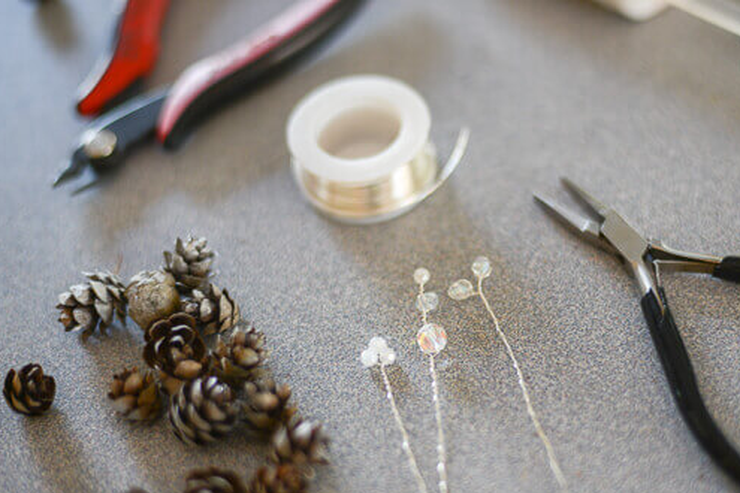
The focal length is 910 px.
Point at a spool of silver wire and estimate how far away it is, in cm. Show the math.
Pixel: (367, 148)
Edge pixels: (287, 129), (452, 171)
Size in the image = √((452 - 287)² + (171 - 129)²) = 170 px
Physical size ≈ 5.0 cm
Distance = focal length · physical size / size in the image = 910 · 5.0 / 170 = 26.8 cm
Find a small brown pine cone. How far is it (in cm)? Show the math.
Pixel: (175, 350)
Edge pixels: (168, 318), (183, 381)
Size in the image = √((183 - 168)² + (381 - 318)²) = 65 px
Physical size ≈ 1.6 cm
Distance = focal length · physical size / size in the image = 910 · 1.6 / 65 = 22.4 cm
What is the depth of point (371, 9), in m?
0.322
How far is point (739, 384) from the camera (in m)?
0.225
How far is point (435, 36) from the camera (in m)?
0.311
